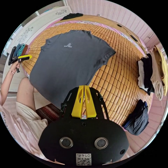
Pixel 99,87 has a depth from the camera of 0.228 metres.
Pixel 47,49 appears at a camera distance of 0.261 metres.
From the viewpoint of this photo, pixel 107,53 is 0.239 metres away.
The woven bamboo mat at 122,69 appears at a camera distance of 0.231 metres.
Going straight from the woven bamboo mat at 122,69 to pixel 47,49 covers 0.560 metres.
